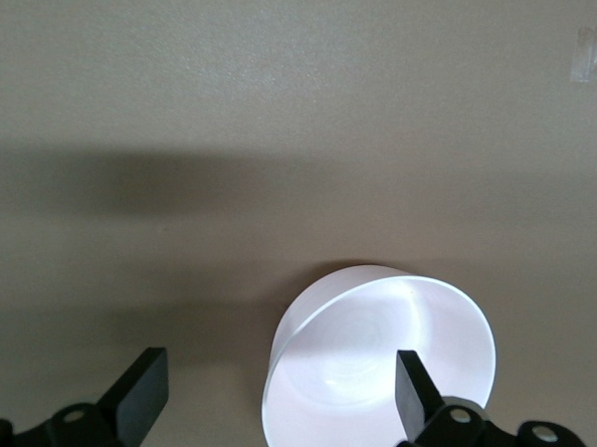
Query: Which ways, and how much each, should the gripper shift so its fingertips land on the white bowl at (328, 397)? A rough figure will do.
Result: Right: 22 millimetres, then down: 56 millimetres, then forward: 63 millimetres
